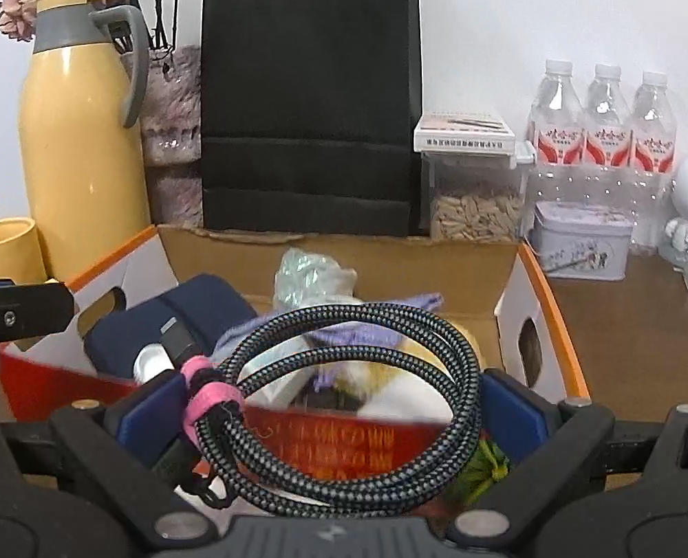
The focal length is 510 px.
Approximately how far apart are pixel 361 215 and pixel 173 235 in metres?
0.211

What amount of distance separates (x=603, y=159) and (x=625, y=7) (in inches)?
7.86

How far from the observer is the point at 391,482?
0.378 ft

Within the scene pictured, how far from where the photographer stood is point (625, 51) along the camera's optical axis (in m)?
0.517

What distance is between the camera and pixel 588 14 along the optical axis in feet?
1.679

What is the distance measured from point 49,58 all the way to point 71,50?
0.026m

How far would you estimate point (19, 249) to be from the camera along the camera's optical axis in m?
0.424

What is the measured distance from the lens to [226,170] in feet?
1.948

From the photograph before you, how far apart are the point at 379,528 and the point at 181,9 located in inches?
29.20

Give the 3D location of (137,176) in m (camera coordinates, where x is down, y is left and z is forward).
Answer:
(-0.110, 0.224, 0.518)

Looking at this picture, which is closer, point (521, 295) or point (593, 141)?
point (521, 295)

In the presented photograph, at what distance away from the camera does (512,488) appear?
0.067 metres

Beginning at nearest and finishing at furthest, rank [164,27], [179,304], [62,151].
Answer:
[179,304] < [62,151] < [164,27]

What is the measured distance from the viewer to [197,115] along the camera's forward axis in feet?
1.923

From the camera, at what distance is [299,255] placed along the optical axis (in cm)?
40.5

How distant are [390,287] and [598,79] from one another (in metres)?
0.367

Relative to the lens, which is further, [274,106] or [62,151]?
[274,106]

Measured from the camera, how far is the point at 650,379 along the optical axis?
33.8 centimetres

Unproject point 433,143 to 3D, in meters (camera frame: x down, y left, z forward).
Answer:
(-0.127, -0.084, 0.467)

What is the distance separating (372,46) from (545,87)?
0.220 meters

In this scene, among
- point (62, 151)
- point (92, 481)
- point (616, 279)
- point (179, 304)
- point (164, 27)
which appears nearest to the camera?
point (92, 481)

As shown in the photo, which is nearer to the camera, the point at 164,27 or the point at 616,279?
the point at 616,279

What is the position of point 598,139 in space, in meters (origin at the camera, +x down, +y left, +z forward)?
(-0.157, -0.295, 0.526)
